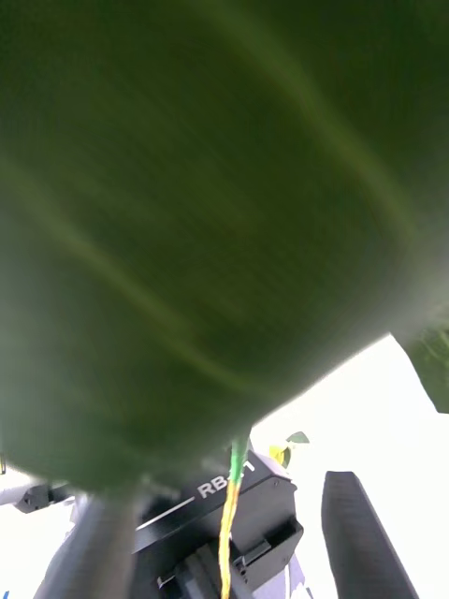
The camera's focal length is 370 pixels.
**Is the gap between the camera and the spot at (144, 561) smaller than 0.1 m? Answer yes or no.**
no

**The spot at (249, 500) vs the spot at (337, 467): is the first one nearer the camera? Answer yes or no.**
yes

**From this vantage point, how far off is the spot at (212, 497)?**
approximately 0.168 m

**what depth is the spot at (412, 416) at**
approximately 0.456 m

